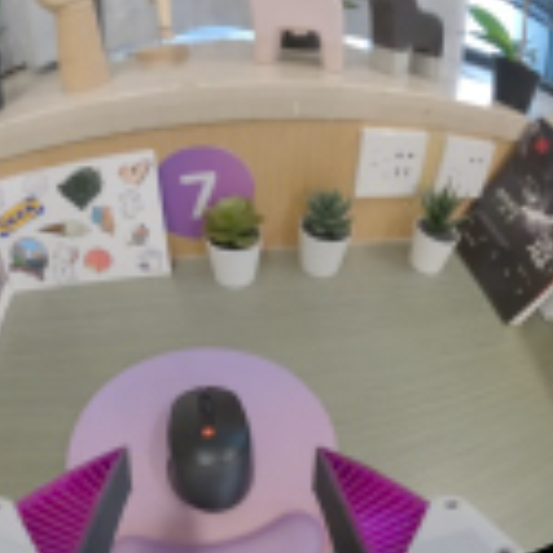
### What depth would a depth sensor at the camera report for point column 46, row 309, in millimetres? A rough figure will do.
393 mm

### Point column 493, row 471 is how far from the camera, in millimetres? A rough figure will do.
285 mm

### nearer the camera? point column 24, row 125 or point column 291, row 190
Point column 24, row 125

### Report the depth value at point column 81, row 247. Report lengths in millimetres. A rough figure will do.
403 mm

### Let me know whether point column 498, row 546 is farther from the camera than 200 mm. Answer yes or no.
No

